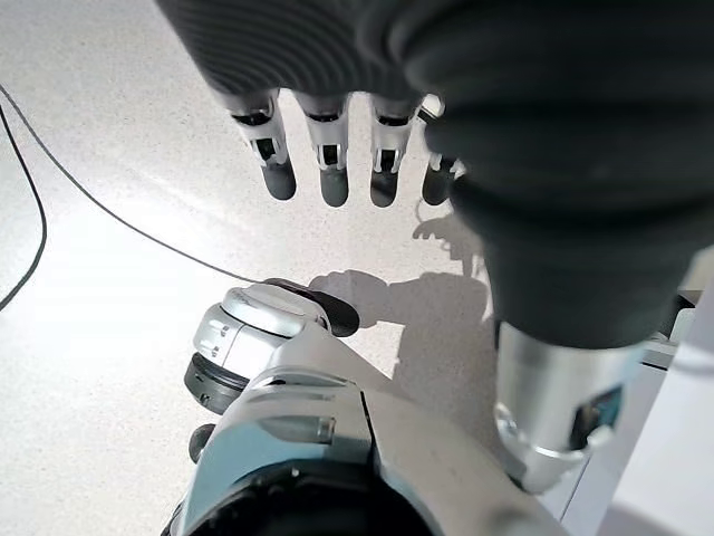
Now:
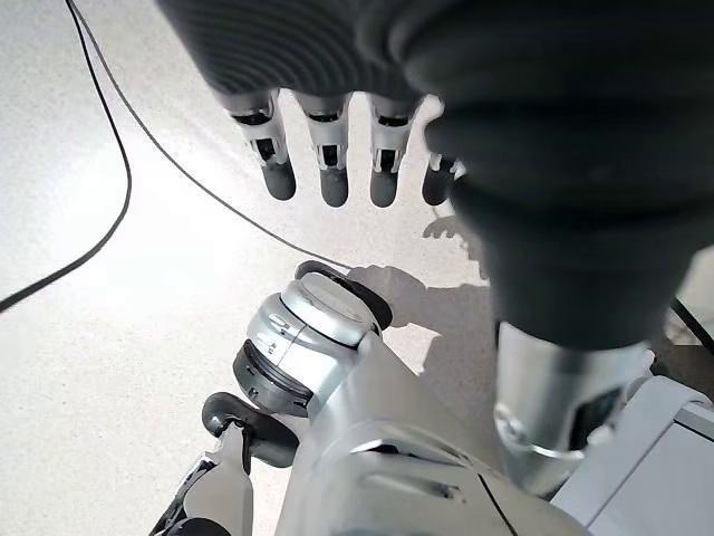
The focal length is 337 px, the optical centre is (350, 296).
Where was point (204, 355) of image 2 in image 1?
[180, 392]
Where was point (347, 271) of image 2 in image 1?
[308, 282]
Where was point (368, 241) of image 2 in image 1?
[323, 251]
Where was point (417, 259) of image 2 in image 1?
[374, 259]
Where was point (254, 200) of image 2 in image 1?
[201, 230]
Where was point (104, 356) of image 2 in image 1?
[76, 414]
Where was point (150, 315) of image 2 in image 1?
[117, 363]
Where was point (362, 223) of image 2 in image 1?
[313, 235]
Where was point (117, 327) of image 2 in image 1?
[85, 382]
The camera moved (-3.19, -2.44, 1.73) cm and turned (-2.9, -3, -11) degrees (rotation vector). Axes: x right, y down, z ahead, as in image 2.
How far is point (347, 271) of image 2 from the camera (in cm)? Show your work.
Match in image 1: (308, 282)
Lens distortion: small
Corrected for the turn = (308, 282) rotated by (2.9, 3, 11) degrees = (331, 259)
Disparity in x = 331 - 347 = -16 px
Pixels from centre = 331 - 350 = -19 px
Depth = (focal length * move right - pixels from centre * move ahead) / disparity = (337 * (-3.19) - (-19) * 1.73) / (-16) = (-1075.03 - (-32.87)) / (-16) = -1042.16 / (-16) = 65.1 cm
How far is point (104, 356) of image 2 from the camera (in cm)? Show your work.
Match in image 1: (76, 414)
Lens distortion: small
Corrected for the turn = (76, 414) rotated by (2.9, 3, 11) degrees = (92, 341)
Disparity in y = 341 - 356 = -15 px
Pixels from centre = 341 - 296 = 45 px
Depth = (focal length * move down - pixels from centre * move ahead) / disparity = (337 * (-2.44) - 45 * 1.73) / (-15) = (-822.28 - 77.85) / (-15) = -900.13 / (-15) = 60.0 cm
